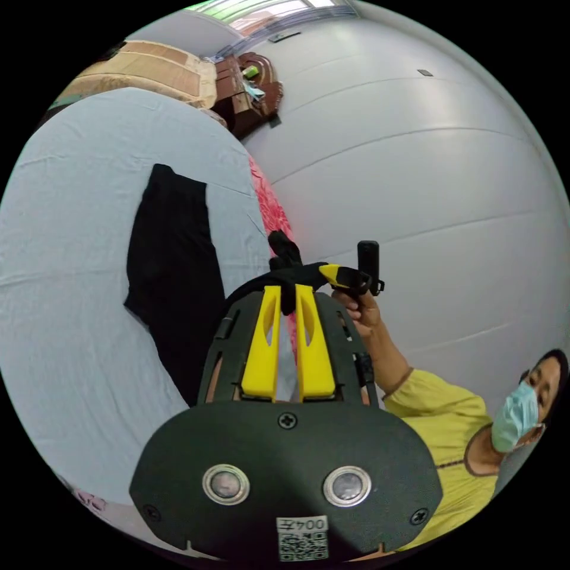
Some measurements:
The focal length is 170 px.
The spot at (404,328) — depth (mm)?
About 768mm.
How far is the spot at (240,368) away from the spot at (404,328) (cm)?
97.3cm or so.
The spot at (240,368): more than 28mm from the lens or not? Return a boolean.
true
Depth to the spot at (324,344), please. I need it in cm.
About 8.0cm from the camera.
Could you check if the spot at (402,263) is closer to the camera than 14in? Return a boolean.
false
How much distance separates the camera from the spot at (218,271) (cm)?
Depth: 44.2cm.
